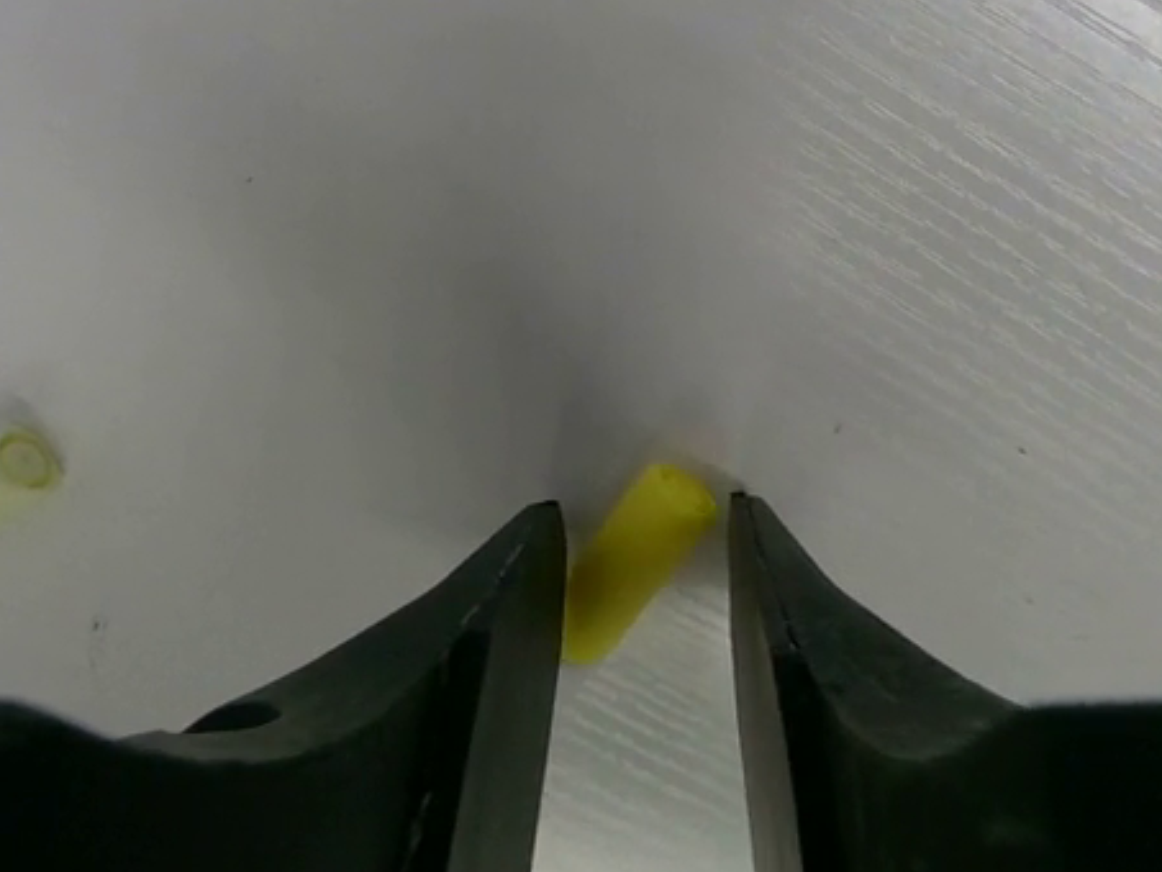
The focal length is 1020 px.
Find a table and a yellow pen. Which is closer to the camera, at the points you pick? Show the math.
Table: at (1086, 152), depth ≈ 13.1 cm
Yellow pen: at (624, 568), depth ≈ 15.3 cm
Compare the depths: 13.1 < 15.3
Closer: table
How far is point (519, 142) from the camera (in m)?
0.137
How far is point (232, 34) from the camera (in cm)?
13.6
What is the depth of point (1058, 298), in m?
0.138
